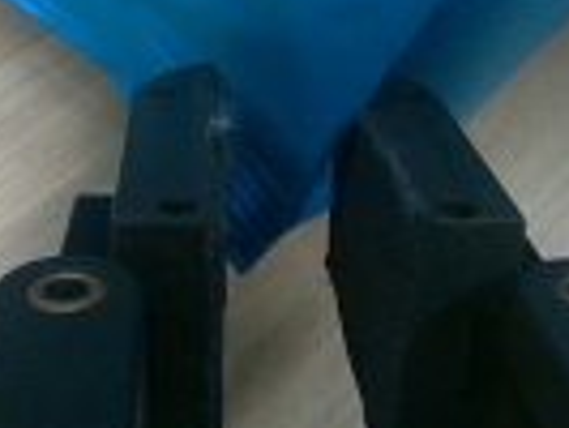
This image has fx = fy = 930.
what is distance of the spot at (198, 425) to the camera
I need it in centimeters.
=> It's roughly 8.2 centimeters from the lens.
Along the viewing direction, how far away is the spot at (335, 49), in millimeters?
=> Around 88 millimeters.
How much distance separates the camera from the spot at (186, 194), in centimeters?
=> Approximately 7.9 centimeters.
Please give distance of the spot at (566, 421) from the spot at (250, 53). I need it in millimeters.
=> Around 47 millimeters, point to point.
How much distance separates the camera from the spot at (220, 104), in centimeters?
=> 9.3 centimeters, roughly.
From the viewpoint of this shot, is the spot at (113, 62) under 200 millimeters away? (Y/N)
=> Y
